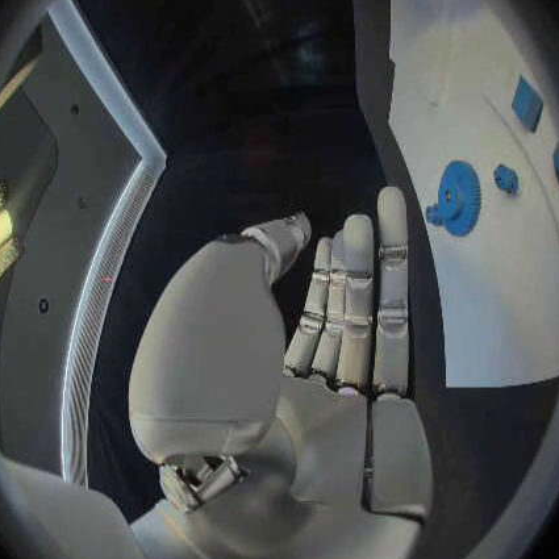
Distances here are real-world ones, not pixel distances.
Q: Based on this photo, what's the distance between the point at column 136, row 124 and the point at column 119, row 257?
A: About 865 millimetres
Q: Based on this photo, what's the distance between the point at column 142, row 166 and the point at column 178, row 204?
A: About 575 millimetres
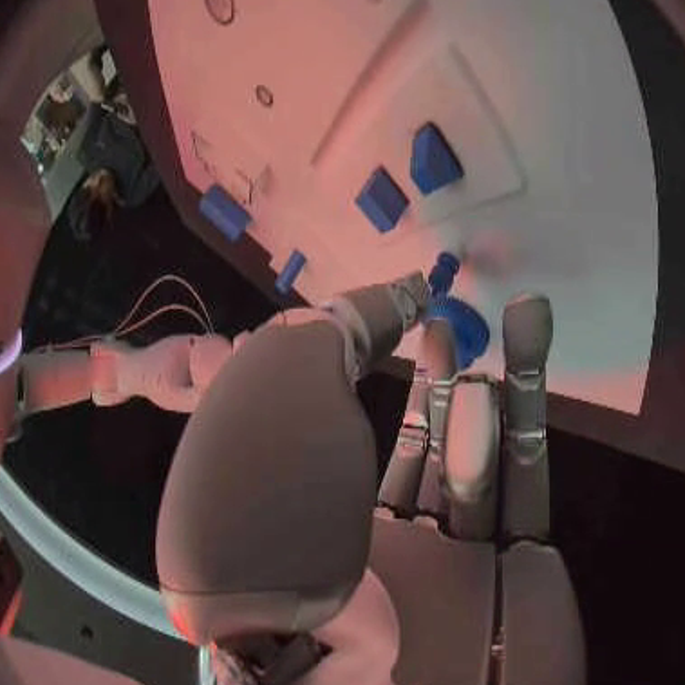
Q: Based on this photo, what's the distance between the point at column 412, row 243 and the point at column 443, row 156?
A: About 69 millimetres
Q: Based on this photo, what's the distance between the point at column 470, row 241 and the point at column 199, row 183?
A: About 332 millimetres
